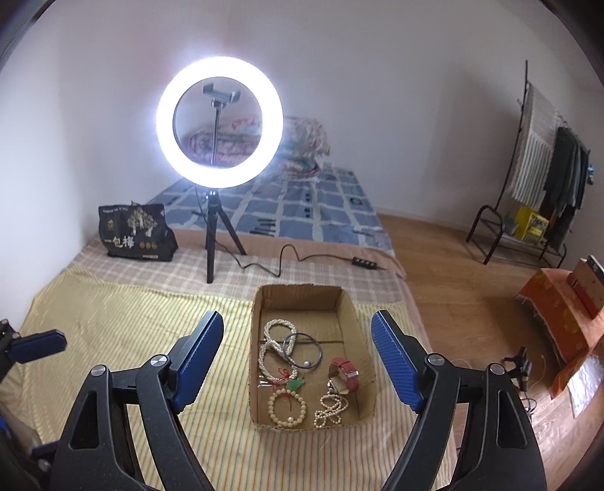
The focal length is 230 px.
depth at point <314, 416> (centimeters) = 28
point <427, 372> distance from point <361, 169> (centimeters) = 170
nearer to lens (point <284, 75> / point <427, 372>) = point <427, 372>
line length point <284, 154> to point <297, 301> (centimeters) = 89
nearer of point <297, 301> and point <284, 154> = point <297, 301>
